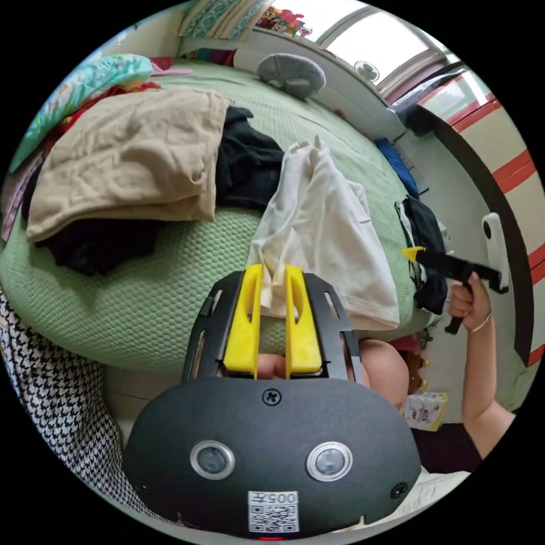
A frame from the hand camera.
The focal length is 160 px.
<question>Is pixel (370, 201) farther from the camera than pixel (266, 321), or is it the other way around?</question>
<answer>Pixel (370, 201).</answer>
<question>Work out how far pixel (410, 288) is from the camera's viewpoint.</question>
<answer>428 mm.</answer>
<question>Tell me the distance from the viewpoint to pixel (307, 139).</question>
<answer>395 mm.</answer>
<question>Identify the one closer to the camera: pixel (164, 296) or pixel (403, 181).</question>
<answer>Pixel (164, 296).</answer>
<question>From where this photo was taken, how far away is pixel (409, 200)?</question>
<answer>492 mm.</answer>
